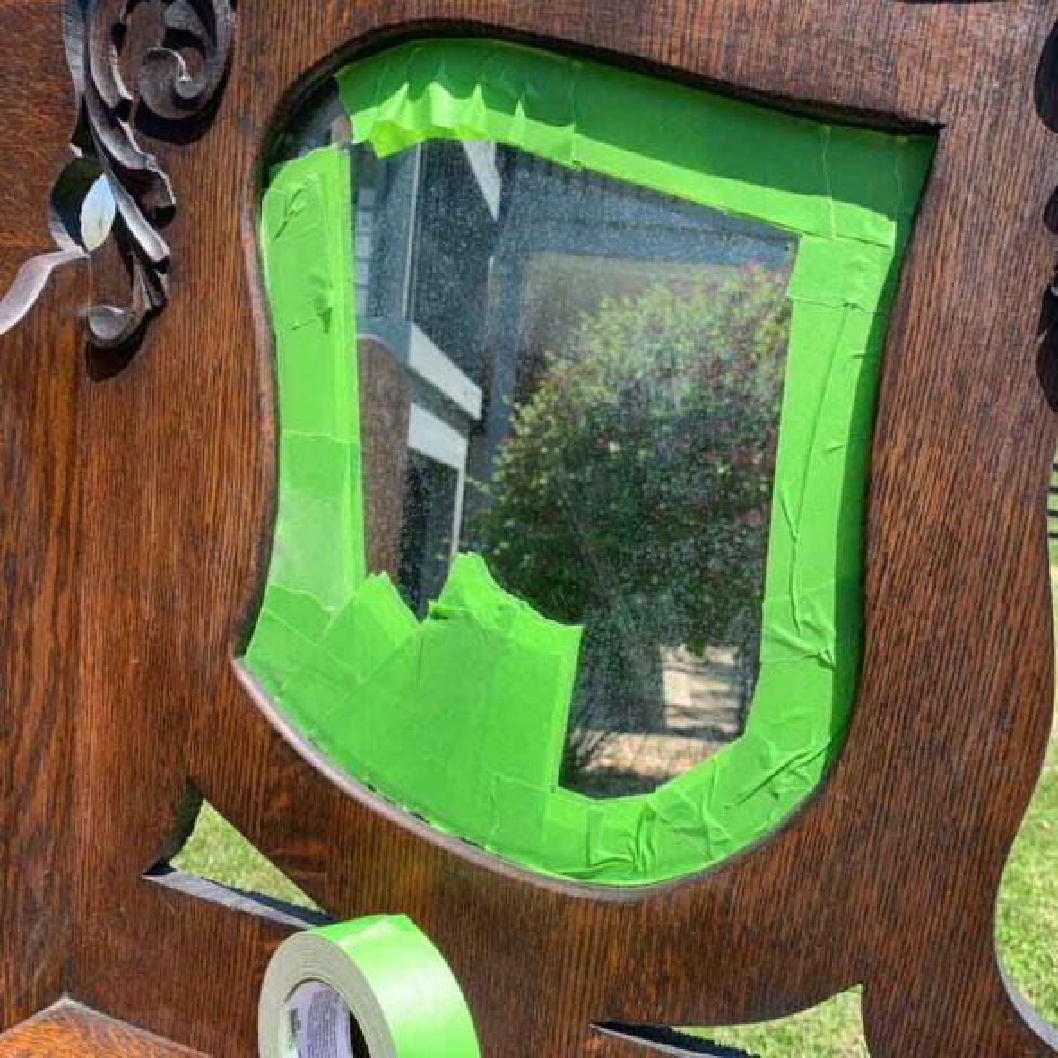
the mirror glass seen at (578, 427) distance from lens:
0.914 m
